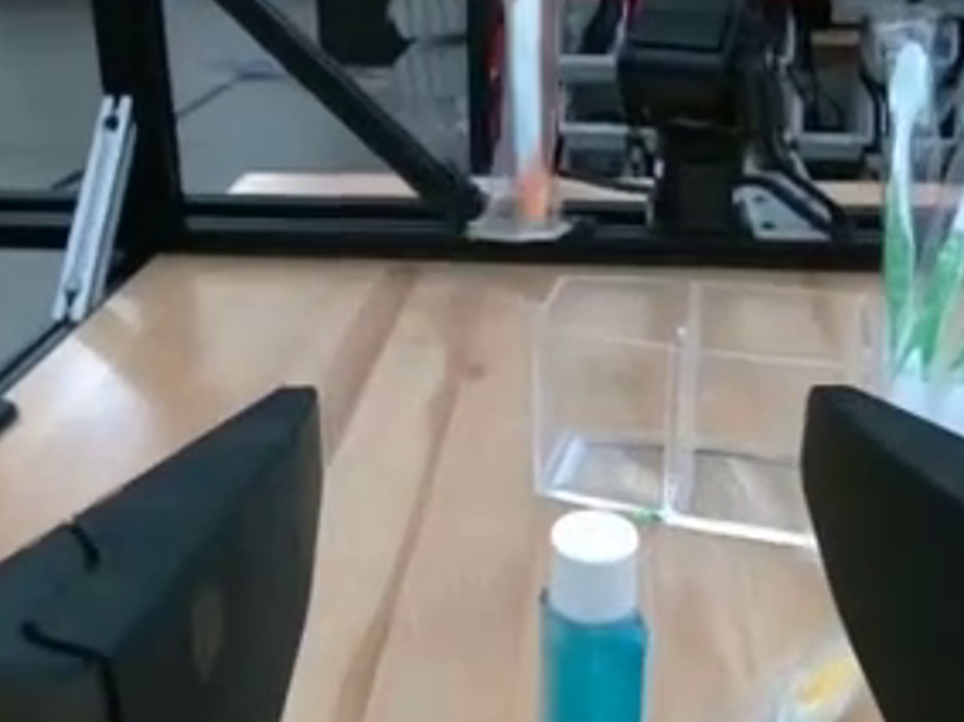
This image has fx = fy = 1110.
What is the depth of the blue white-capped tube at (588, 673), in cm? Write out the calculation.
Actual size: about 2.6 cm
Endpoints: (544, 673), (647, 675)
Size in the image = sqrt((647 - 544)^2 + (675 - 673)^2) = 103 px
Depth = focal length * actual size / size in the image = 1110 * 2.6 / 103 = 28.0 cm
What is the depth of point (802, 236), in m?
0.67
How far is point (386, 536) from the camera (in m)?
0.43
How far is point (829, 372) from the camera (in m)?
0.54
